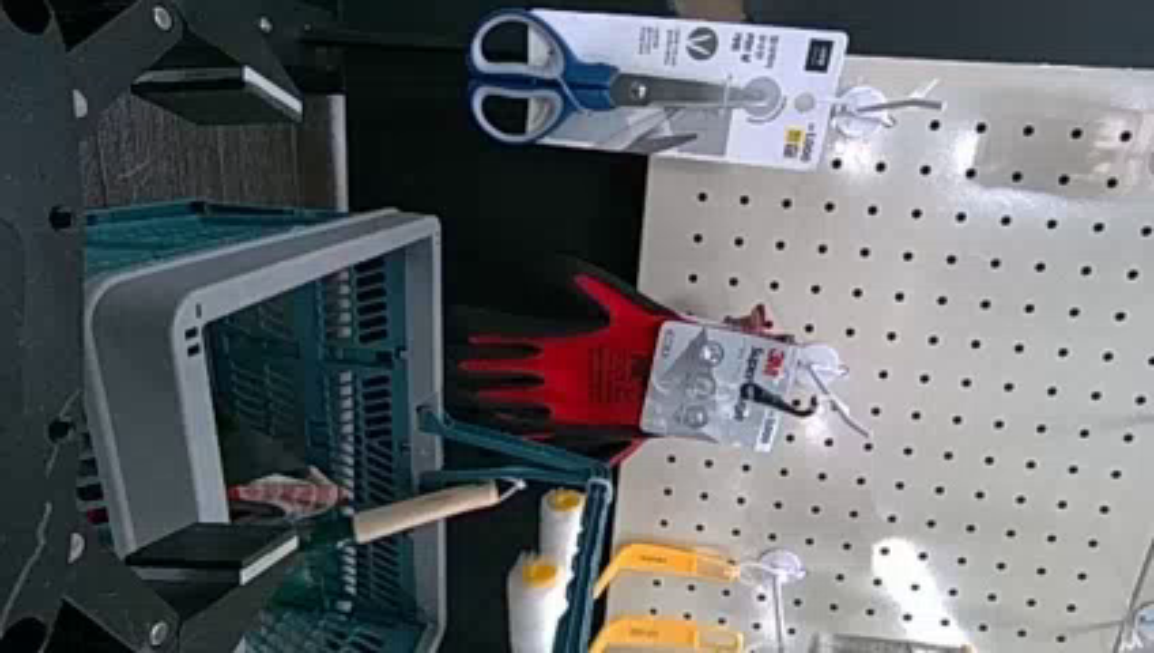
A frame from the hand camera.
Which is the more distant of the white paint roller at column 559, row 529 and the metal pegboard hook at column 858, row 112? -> the white paint roller
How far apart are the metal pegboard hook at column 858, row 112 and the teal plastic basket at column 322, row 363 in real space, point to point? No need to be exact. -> 385 mm
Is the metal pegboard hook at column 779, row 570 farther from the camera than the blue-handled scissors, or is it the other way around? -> the metal pegboard hook
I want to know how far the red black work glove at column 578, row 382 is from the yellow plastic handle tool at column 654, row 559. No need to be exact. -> 194 mm
